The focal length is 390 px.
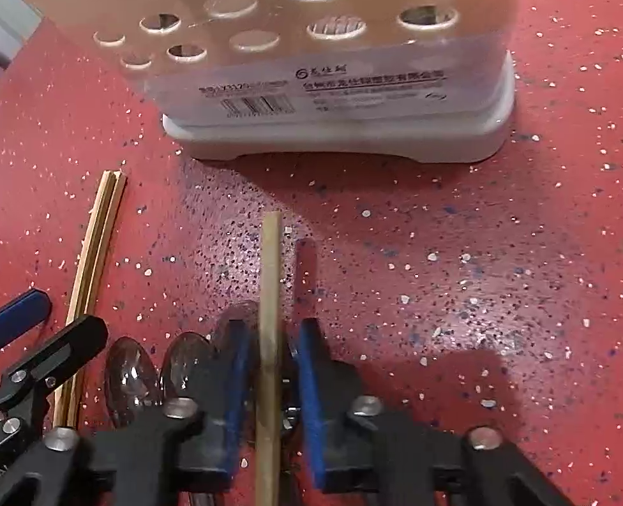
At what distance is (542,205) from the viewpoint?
127mm

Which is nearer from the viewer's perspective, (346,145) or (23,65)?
(346,145)

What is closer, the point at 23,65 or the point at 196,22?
the point at 196,22

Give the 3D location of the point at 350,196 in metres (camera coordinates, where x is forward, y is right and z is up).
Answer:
(0.152, 0.015, 0.022)

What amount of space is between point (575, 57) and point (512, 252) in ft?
0.35

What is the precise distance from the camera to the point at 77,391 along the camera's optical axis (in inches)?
6.36

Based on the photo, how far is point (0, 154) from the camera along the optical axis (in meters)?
0.27

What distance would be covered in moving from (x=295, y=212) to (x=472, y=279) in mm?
74

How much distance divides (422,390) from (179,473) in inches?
3.30

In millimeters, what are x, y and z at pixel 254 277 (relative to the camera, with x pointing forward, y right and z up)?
(154, -22, -10)

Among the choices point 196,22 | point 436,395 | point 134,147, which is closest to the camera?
point 196,22

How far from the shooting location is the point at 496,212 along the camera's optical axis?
0.13m

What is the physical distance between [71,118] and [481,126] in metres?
0.27

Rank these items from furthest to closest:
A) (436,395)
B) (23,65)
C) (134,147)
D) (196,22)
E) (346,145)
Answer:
(23,65) → (134,147) → (346,145) → (436,395) → (196,22)

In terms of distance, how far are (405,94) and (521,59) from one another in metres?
0.08

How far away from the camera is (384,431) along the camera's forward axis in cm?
7.6

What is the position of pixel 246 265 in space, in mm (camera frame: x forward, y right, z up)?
(157, -26, -5)

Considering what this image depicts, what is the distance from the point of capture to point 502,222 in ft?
0.43

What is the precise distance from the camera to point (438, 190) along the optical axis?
0.14 meters

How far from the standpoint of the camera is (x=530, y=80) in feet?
0.47

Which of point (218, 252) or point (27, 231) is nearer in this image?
point (218, 252)

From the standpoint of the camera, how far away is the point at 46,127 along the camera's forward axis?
253 mm

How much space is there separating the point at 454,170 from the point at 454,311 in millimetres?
54
